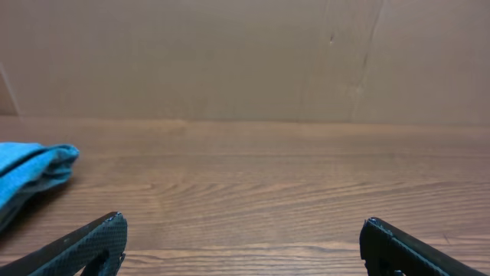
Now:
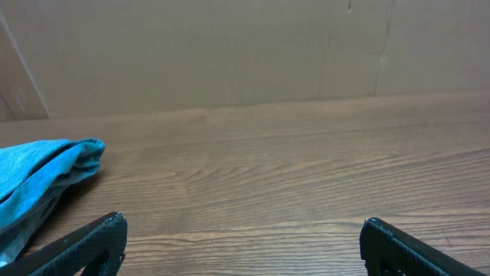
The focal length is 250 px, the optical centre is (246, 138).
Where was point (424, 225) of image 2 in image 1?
hidden
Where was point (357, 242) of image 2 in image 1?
[323, 267]
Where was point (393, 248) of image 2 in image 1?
on the gripper
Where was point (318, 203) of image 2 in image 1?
[290, 226]
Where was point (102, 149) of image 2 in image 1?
[75, 156]
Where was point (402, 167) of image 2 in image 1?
[369, 195]
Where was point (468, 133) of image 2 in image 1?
[428, 166]
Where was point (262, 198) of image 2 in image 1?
[236, 217]
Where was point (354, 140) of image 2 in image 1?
[327, 165]
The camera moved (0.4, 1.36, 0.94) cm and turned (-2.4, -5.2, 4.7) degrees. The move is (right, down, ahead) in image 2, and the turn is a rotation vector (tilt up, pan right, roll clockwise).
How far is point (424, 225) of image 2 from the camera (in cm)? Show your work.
In image 1: hidden, so can't triangulate
Depth by eye ≈ 29.2 cm
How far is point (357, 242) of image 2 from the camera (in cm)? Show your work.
In image 1: (323, 267)
Lens distortion: small
Without the rotation = (323, 267) rotated by (2.4, 5.2, -4.7) degrees = (357, 250)
Disparity in y = 250 - 242 = 8 px, too small to triangulate
Depth by eye ≈ 27.6 cm
